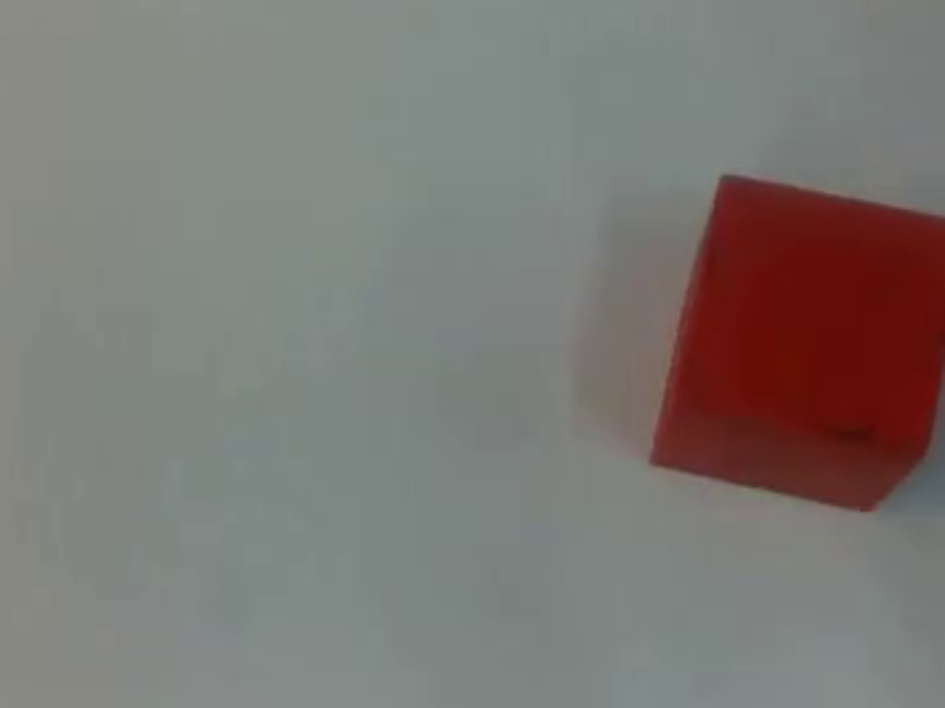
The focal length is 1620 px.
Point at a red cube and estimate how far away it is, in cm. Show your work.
Position in the image: (813, 340)
Opposite edges: (780, 491), (846, 196)
Size in the image = sqrt((846 - 780)**2 + (491 - 196)**2) = 302 px
True size ~ 6.4 cm
Distance from the camera = focal length * true size / size in the image = 1620 * 6.4 / 302 = 34.3 cm
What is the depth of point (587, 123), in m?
0.38
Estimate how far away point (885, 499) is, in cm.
35.5
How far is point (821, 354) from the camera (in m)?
0.31
